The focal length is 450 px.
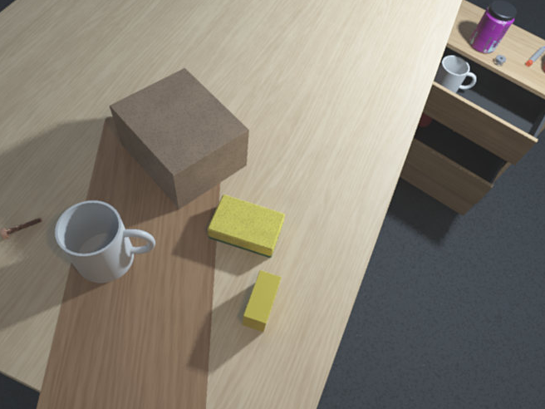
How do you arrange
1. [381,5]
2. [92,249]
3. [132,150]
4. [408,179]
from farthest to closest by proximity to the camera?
1. [408,179]
2. [381,5]
3. [132,150]
4. [92,249]

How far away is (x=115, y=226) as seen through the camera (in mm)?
642

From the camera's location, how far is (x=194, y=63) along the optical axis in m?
0.869

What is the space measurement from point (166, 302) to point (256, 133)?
333mm

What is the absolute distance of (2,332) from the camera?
1.925 feet

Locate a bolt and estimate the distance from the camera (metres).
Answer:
[19, 227], 0.653 metres

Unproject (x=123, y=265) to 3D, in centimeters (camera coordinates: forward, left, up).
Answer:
(62.4, 20.6, -8.5)

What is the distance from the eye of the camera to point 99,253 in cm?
56.0

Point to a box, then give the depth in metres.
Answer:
[181, 136], 0.659 metres

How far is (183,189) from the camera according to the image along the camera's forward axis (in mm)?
668

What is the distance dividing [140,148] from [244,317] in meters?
0.294

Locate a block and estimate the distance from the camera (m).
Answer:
(261,301), 0.595 m

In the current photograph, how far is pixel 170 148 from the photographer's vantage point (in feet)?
2.120

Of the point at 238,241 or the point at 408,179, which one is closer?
the point at 238,241

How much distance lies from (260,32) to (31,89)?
445 mm

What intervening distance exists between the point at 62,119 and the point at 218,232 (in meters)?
0.351

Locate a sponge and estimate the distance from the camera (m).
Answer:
(246,225), 0.665 m

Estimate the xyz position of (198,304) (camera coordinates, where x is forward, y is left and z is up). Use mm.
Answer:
(628, 103, -140)

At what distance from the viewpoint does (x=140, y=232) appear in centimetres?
59.2

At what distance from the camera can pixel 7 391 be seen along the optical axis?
132.9 centimetres

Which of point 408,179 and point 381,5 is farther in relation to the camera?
point 408,179
